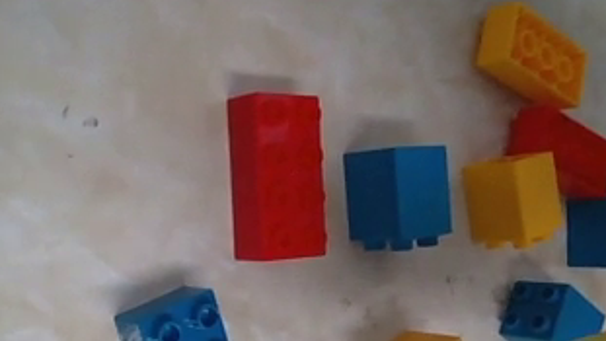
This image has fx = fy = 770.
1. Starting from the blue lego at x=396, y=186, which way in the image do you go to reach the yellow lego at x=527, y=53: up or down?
up
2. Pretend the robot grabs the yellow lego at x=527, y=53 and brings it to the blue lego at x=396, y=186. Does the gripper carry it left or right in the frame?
left
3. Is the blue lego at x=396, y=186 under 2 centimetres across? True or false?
false
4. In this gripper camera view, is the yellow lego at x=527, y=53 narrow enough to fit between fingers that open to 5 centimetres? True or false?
true
